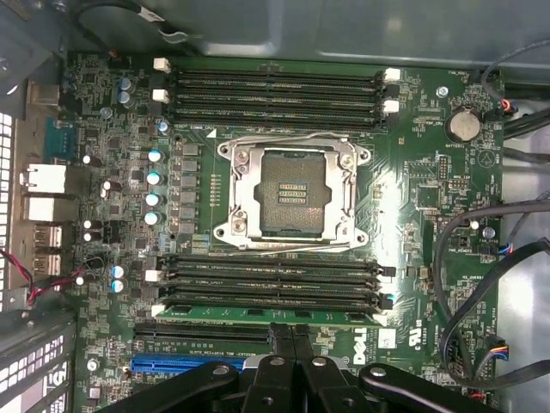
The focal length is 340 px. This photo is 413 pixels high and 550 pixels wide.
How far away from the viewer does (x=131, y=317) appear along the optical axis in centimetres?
22.8

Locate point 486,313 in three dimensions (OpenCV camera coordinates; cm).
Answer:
(14.4, 7.0, 22.7)

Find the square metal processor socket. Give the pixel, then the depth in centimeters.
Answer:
(285, 190), 22.6 centimeters

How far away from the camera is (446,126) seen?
0.748ft

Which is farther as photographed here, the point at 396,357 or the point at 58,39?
the point at 396,357

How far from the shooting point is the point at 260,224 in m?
0.225

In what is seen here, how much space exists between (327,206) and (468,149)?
0.106 meters

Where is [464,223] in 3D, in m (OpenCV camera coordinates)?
(0.124, 0.008, 0.219)

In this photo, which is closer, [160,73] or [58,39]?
[58,39]

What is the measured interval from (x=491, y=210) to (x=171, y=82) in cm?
21.2

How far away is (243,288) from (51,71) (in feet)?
0.628

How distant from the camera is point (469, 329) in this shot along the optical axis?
22.8 centimetres

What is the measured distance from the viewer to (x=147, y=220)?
0.221 m

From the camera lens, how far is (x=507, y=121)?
0.240 metres

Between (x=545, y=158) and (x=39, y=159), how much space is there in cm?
34.4

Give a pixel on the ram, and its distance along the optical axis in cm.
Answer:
(267, 312), 21.6 cm

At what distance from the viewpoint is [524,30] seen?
0.182 meters

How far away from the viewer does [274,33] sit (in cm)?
20.7
